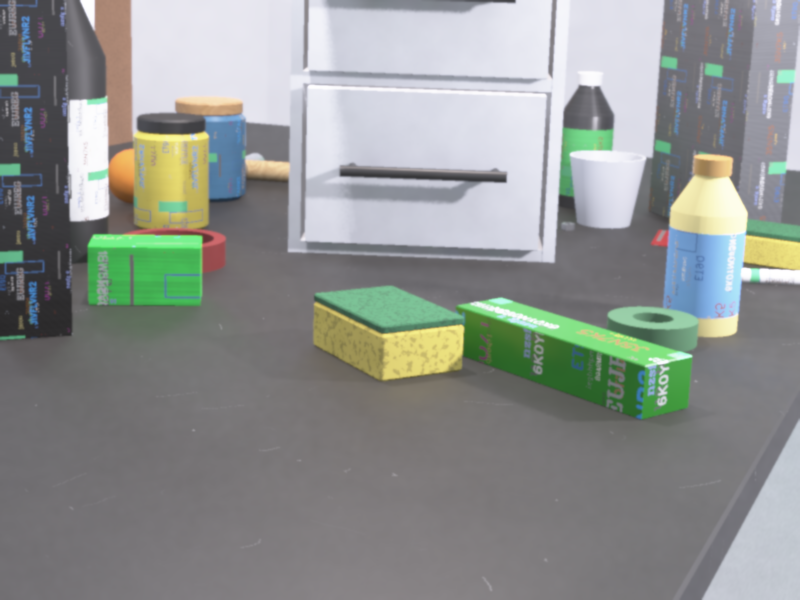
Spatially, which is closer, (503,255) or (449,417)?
(449,417)

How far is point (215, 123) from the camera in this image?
5.416 ft

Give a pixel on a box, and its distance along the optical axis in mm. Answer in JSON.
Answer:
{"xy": [145, 270], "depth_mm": 1192}

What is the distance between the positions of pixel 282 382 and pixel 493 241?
1.477ft

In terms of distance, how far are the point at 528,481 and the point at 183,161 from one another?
74.1cm

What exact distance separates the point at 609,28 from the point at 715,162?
13.676 ft

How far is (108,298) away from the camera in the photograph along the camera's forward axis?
1.194 meters

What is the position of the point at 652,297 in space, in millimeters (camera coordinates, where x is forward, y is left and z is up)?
(1288, -223, 2)

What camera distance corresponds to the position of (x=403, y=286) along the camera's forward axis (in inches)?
51.10

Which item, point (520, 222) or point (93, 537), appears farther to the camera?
point (520, 222)

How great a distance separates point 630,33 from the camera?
5.261 meters

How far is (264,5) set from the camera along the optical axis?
4305mm

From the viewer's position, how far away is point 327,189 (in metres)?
1.399

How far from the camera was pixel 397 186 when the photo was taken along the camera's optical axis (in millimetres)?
1396

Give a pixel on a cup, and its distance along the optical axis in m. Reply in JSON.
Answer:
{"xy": [605, 187], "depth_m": 1.586}

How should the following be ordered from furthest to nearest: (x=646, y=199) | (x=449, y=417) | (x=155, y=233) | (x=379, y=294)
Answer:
(x=646, y=199) → (x=155, y=233) → (x=379, y=294) → (x=449, y=417)

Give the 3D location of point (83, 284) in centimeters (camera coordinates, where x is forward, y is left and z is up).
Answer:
(126.5, 27.5, 1.3)

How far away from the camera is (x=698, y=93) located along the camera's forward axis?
1.598m

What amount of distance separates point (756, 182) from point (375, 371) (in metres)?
0.675
